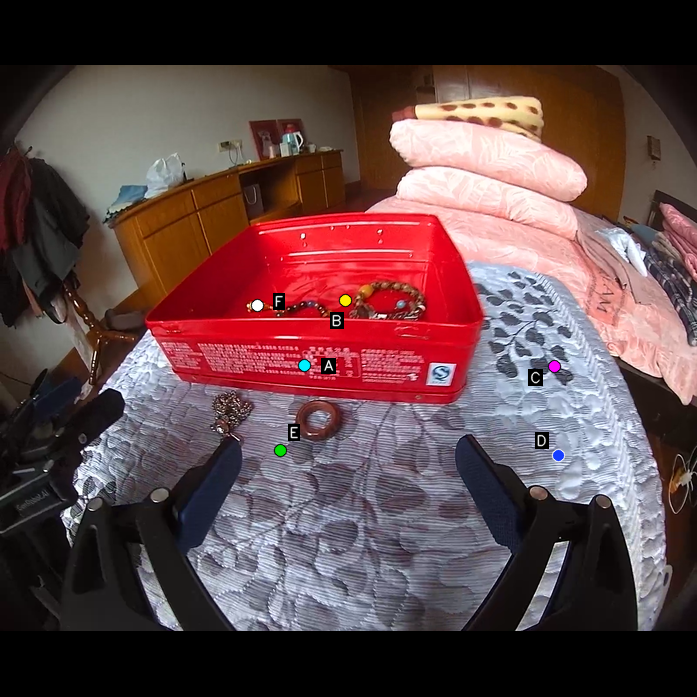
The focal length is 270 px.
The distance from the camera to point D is 0.133m.
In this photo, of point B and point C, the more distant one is point B.
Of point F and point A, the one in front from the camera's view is point A.
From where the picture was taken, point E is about 0.163m away.
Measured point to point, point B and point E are 0.171m apart.
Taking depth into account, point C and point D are 0.090m apart.
